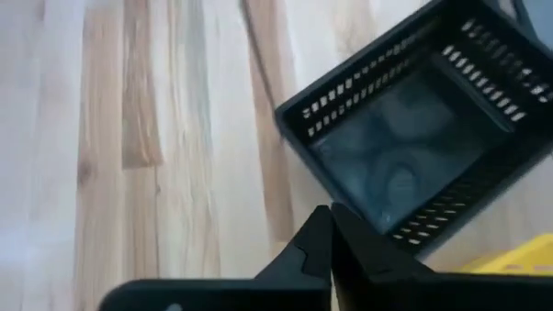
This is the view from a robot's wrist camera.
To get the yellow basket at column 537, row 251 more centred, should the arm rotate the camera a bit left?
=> No.
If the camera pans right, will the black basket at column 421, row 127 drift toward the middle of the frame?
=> Yes.
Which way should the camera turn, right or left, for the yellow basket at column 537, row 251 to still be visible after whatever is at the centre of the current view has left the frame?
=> Right.
